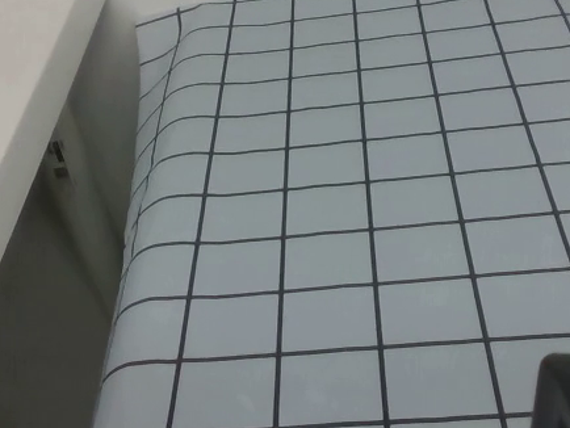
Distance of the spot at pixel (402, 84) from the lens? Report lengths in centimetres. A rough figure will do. It's roughly 57 cm from the lens.
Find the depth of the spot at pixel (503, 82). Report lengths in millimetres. Close to 554 mm.
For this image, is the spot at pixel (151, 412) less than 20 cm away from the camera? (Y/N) N
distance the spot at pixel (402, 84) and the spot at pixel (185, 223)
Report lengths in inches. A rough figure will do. I get 8 in.
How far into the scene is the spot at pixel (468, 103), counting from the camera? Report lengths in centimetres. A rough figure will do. Estimated at 54 cm.
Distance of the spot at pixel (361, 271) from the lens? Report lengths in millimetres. Maybe 436 mm.
